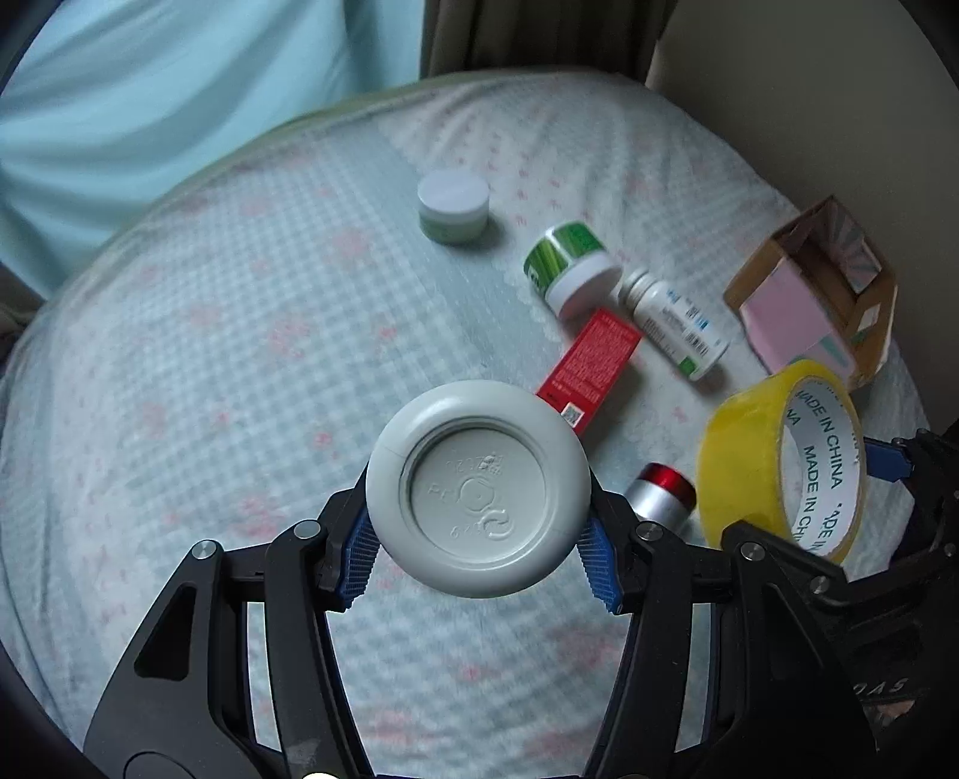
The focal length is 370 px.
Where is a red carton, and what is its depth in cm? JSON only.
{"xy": [590, 368], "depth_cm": 25.4}
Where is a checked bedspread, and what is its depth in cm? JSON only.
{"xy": [240, 359], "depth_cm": 27.8}
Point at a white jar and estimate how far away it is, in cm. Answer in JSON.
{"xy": [478, 488], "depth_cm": 8.5}
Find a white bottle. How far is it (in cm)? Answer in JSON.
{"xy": [673, 324], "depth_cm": 27.7}
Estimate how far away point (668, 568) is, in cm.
6.2
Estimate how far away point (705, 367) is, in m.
0.27
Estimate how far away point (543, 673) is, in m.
0.19
